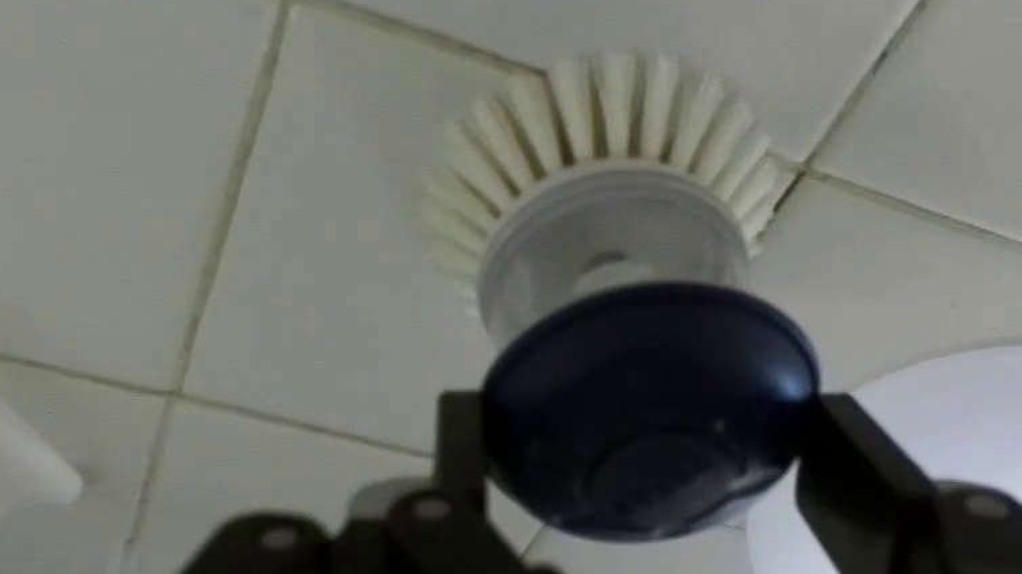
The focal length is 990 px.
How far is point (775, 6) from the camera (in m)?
0.183
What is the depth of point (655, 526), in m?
0.167
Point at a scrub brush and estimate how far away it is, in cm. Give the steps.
Position in the image: (623, 113)
Edge pixels: (427, 187), (769, 142)
Apparent size = √((769 − 427)² + (187 − 142)²) = 345 px
Actual size ≈ 7.0 cm
Depth = focal length × actual size / apparent size = 990 × 7.0 / 345 = 20.1 cm
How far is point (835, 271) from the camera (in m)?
0.227
